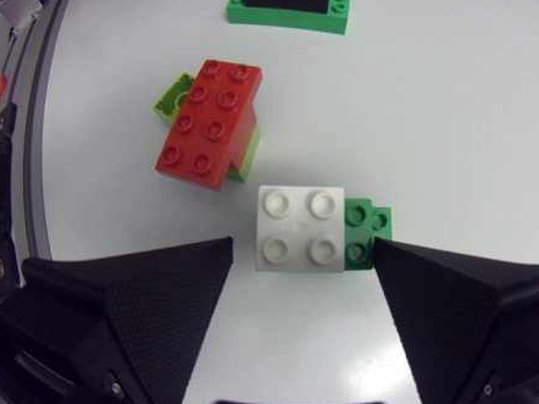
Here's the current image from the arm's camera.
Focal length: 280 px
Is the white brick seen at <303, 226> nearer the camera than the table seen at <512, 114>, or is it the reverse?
The white brick.

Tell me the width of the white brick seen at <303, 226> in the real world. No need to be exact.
3 centimetres.

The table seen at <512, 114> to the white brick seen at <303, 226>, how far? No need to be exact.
21 centimetres.

